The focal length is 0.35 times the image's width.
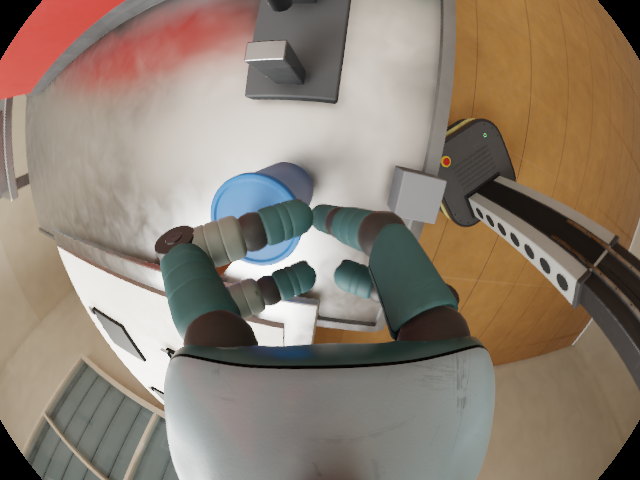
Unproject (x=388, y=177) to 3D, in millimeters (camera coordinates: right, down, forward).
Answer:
(96, -88, 293)

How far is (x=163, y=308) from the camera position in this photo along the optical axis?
415 mm

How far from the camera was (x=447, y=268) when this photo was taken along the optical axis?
4.180 ft

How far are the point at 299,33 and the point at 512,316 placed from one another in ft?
7.991

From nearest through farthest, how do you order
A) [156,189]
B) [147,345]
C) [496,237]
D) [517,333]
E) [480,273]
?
[156,189], [147,345], [496,237], [480,273], [517,333]

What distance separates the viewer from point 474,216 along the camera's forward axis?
84.6 centimetres

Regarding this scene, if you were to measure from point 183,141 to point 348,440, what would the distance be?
0.399 meters

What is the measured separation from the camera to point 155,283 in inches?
15.79

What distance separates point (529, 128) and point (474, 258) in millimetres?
951

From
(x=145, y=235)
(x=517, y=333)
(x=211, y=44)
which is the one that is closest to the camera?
(x=211, y=44)

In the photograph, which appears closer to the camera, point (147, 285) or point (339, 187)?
point (339, 187)

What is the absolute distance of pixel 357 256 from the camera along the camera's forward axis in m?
0.354

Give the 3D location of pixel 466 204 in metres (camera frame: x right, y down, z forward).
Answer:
(0.664, -0.161, 0.843)

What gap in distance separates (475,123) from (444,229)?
2.131 feet

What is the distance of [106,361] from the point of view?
1277 millimetres

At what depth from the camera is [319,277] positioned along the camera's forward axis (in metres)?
0.379

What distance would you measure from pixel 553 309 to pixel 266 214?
10.008ft

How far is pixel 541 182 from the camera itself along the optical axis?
3.015 ft

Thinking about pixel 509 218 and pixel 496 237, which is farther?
pixel 496 237

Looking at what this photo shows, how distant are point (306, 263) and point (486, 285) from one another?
69.43 inches

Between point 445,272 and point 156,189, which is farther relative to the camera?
point 445,272

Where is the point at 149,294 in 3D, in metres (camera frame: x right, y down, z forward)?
(-0.401, 0.128, 0.401)

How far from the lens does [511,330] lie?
1528 millimetres
